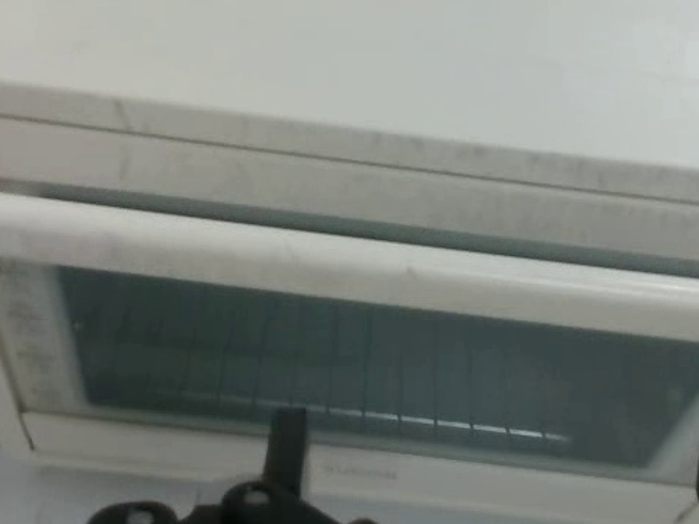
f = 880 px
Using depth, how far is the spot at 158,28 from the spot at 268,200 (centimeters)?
8.5

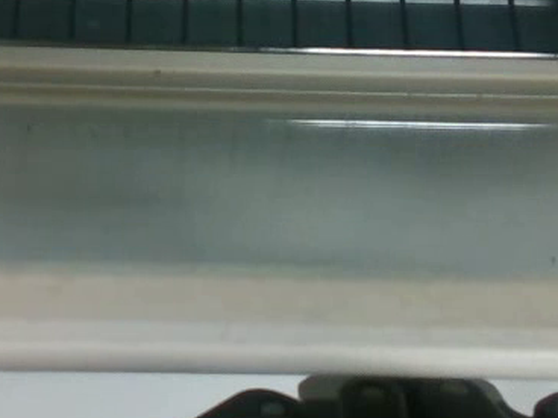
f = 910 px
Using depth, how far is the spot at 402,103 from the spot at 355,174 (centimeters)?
3.7

